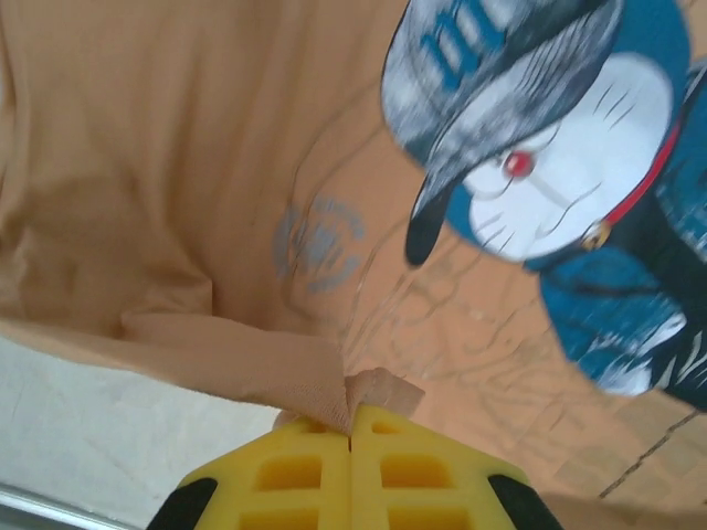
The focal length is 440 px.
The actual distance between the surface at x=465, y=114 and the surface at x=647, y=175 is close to 108 mm.
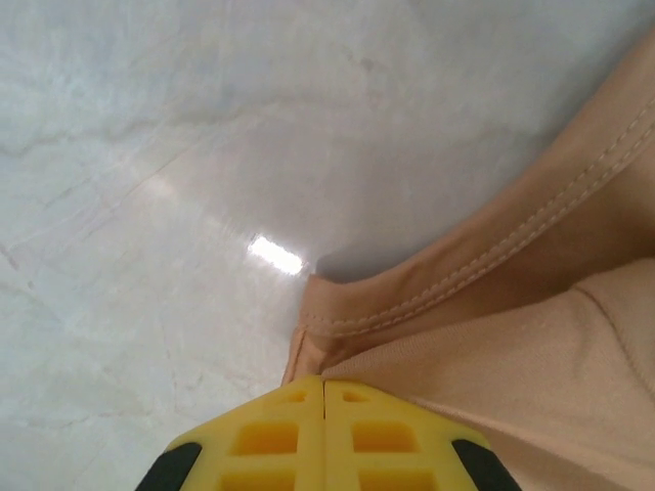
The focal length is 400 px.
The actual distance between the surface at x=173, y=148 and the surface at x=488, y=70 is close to 77 mm.
